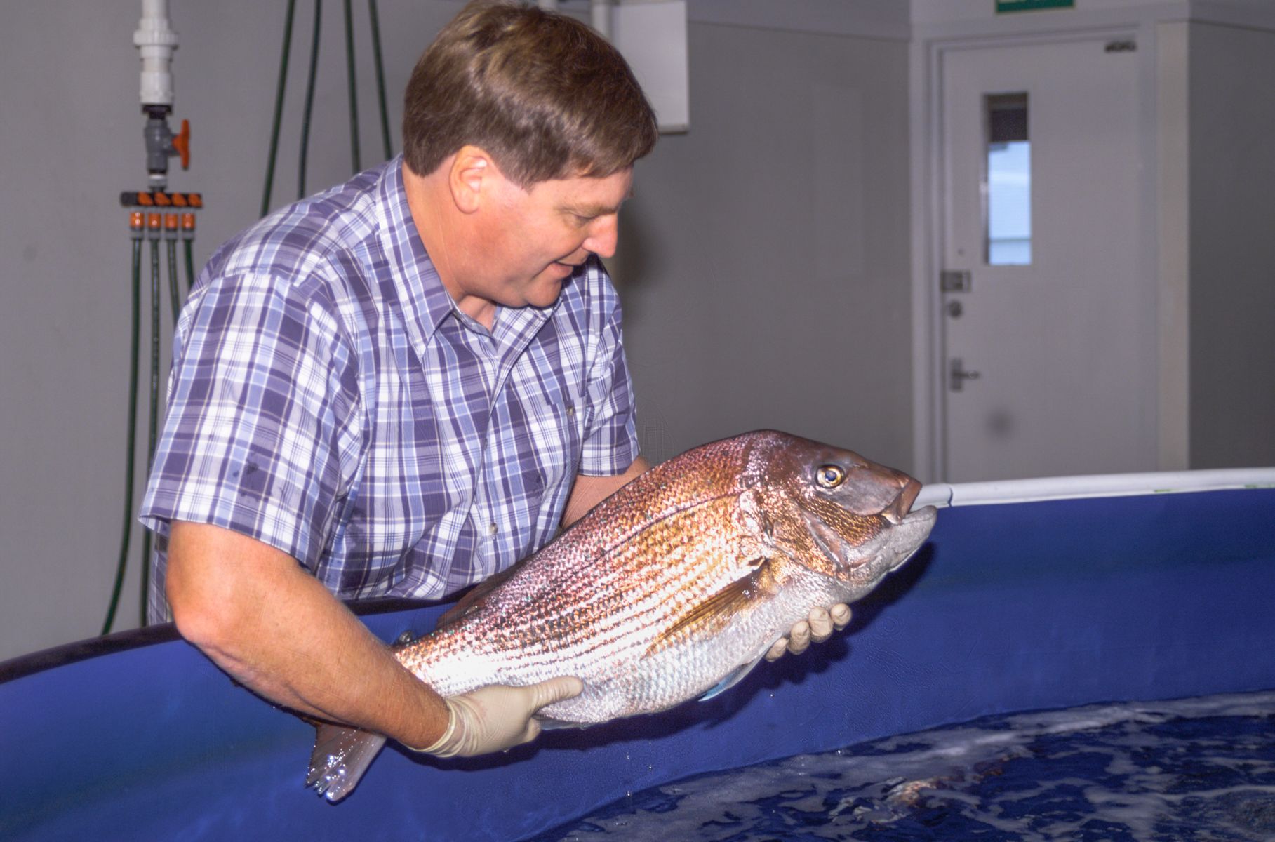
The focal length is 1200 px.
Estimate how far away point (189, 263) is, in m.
3.06
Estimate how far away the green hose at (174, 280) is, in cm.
305.1
